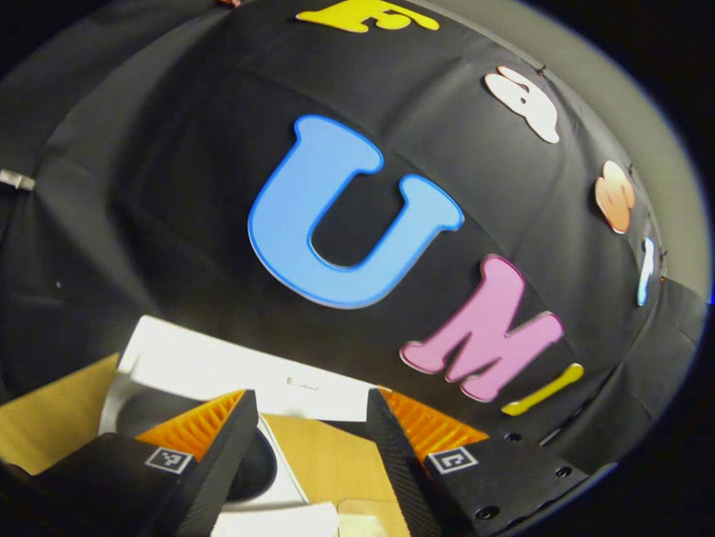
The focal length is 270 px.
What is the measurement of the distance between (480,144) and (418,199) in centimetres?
19.3

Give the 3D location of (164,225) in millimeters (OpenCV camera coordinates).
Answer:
(-362, -98, 401)

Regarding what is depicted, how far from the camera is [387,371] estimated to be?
1.690ft

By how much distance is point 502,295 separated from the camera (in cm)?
45.9

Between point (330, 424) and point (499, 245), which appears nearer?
point (499, 245)

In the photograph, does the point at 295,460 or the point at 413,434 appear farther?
the point at 295,460

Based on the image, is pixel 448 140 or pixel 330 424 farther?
pixel 330 424

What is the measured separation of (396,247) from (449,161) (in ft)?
0.647

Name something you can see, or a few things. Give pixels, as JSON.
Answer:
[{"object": "raised lid", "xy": [213, 365]}, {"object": "dark inner pot", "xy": [258, 469]}, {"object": "clear dish", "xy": [362, 532]}]

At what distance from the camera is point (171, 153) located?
1.186 feet

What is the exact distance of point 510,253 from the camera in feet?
1.468

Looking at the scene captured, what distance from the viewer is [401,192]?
41.1cm

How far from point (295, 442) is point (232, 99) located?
81.2 centimetres

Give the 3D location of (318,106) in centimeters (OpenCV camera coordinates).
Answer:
(-5.3, -30.9, 36.8)

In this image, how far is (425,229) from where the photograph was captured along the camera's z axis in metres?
0.425

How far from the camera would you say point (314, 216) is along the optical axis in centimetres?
40.9

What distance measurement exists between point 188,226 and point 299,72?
15.30 inches

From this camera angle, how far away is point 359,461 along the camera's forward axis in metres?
0.517
